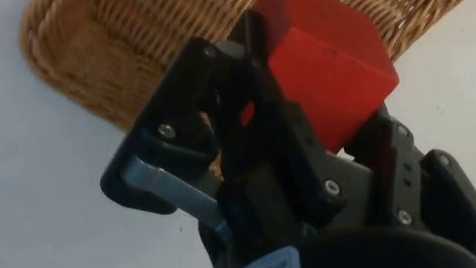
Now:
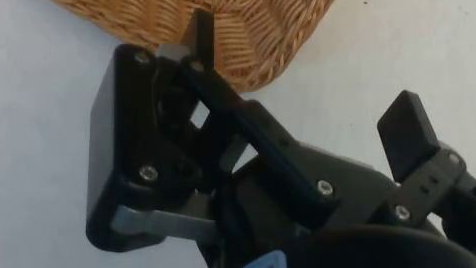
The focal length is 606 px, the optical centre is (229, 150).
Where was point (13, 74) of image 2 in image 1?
out of view
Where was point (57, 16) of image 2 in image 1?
[52, 90]
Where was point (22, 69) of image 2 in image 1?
[6, 137]
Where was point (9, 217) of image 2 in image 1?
out of view
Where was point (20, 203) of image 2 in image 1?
out of view
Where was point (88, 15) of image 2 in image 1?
[104, 114]
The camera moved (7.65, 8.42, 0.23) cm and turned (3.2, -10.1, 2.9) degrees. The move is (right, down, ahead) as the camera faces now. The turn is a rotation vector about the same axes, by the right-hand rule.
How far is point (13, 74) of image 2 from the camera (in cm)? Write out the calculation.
Match in image 1: out of view, so can't triangulate
Estimated depth ≈ 47.0 cm
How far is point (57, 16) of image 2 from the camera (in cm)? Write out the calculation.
Match in image 1: (52, 90)
Lens distortion: small
Without the rotation = (52, 90) rotated by (-3.2, 10.1, -2.9) degrees = (162, 132)
Shift in y = 132 - 16 = 116 px
Pixels from centre = 132 - 150 = -18 px
Depth = (focal length · move down - pixels from centre · move ahead) / shift = (606 · 8.42 - (-18) · 0.23) / 116 = (5102.52 - (-4.14)) / 116 = 5106.66 / 116 = 44.0 cm
